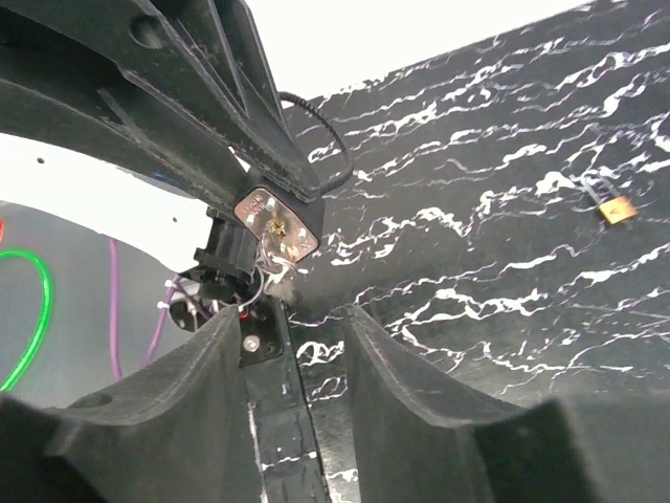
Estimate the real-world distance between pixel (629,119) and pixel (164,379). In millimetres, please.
Roughly 674 millimetres

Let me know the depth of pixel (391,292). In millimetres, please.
Roughly 544 millimetres

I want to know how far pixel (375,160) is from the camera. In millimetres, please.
Roughly 626 millimetres

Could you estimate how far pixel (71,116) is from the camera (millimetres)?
Roughly 126 millimetres

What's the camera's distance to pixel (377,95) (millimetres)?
Roughly 674 millimetres

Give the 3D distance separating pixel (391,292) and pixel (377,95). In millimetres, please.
Roughly 306 millimetres

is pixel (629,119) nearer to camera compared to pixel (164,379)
No

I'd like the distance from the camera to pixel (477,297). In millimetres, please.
Roughly 527 millimetres

